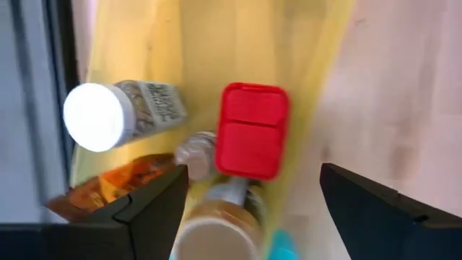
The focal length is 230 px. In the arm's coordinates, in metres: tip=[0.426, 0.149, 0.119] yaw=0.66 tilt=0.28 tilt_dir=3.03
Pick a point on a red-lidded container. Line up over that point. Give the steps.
Red-lidded container: pixel (253, 130)
Spot straight below the gripper: (263, 149)
Error right in the image: about -0.008 m
Error up in the image: about 0.013 m
Image right, in the arm's axes = (cos(yaw), sin(yaw)) = (cos(0.66), sin(0.66)) = (0.790, 0.613)
Image up, in the arm's axes = (-sin(yaw), cos(yaw)) = (-0.613, 0.790)
Move = error right * image right + error up * image up = -0.008 * (0.790, 0.613) + 0.013 * (-0.613, 0.790) = (-0.014, 0.005) m
Goal = tip + move = (0.426, 0.149) + (-0.014, 0.005) = (0.412, 0.154) m
Distance to move = sqrt((-0.014)^2 + 0.005^2) = 0.015 m
Lined up before moving (within 0.02 m)? 0.015 < 0.02, so yes
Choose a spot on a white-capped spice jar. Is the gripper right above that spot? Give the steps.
White-capped spice jar: pixel (109, 116)
Spot straight below the gripper: (263, 149)
Error right in the image: about -0.094 m
Error up in the image: about 0.024 m
Image right, in the arm's axes = (cos(yaw), sin(yaw)) = (cos(0.66), sin(0.66)) = (0.790, 0.613)
Image up, in the arm's axes = (-sin(yaw), cos(yaw)) = (-0.613, 0.790)
Move = error right * image right + error up * image up = -0.094 * (0.790, 0.613) + 0.024 * (-0.613, 0.790) = (-0.089, -0.039) m
Goal = tip + move = (0.426, 0.149) + (-0.089, -0.039) = (0.337, 0.110) m
Distance to move = sqrt((-0.089)^2 + (-0.039)^2) = 0.097 m
Lined up (within 0.02 m)? 0.097 >= 0.02, so no
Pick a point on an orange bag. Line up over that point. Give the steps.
Orange bag: pixel (109, 183)
Spot straight below the gripper: (263, 149)
Error right in the image: about -0.123 m
Error up in the image: about -0.033 m
Image right, in the arm's axes = (cos(yaw), sin(yaw)) = (cos(0.66), sin(0.66)) = (0.790, 0.613)
Image up, in the arm's axes = (-sin(yaw), cos(yaw)) = (-0.613, 0.790)
Move = error right * image right + error up * image up = -0.123 * (0.790, 0.613) + (-0.033) * (-0.613, 0.790) = (-0.077, -0.101) m
Goal = tip + move = (0.426, 0.149) + (-0.077, -0.101) = (0.349, 0.048) m
Distance to move = sqrt((-0.077)^2 + (-0.101)^2) = 0.127 m
Lined up before moving (within 0.02 m)? 0.127 >= 0.02, so no
